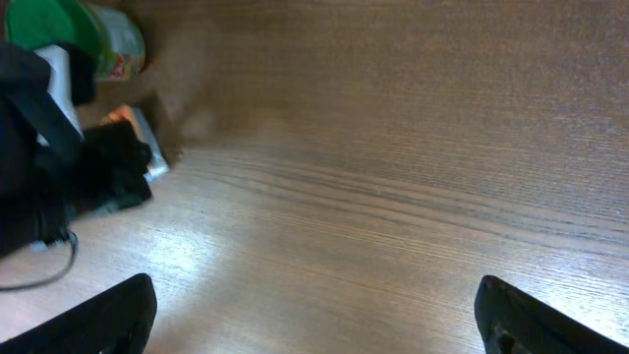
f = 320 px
> For the next grasp on the green lid, shift left or shift right? Reply in plain English.
Left.
> Determine the axial distance between the fingertips and the green lid. Measure in metres. Reply in plain English.
Roughly 0.209 metres ahead of the tips.
> Robot, how far up or down in your own frame do you need to shift to line up with the green lid? Measure in metres. Reply in plain English.
Jog 0.078 metres up.
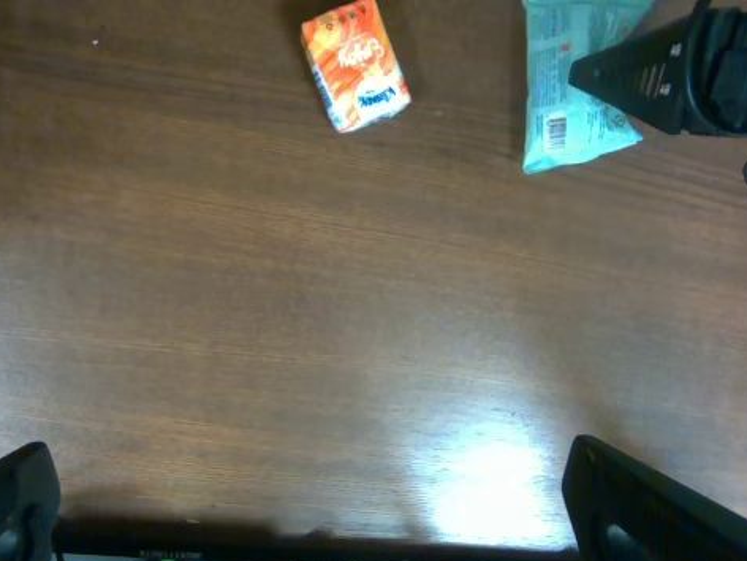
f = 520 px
> For the next grasp on the orange carton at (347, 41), shift left or shift right? Reply in plain English.
Right.
> Determine the axial distance between the fingertips and the orange carton. Measure in metres. Reply in plain English.
Roughly 0.305 metres ahead of the tips.
> Robot, how far up or down in your own frame do you need to shift to line up with the orange carton? Measure in metres. Reply in plain English.
Jog 0.068 metres up.
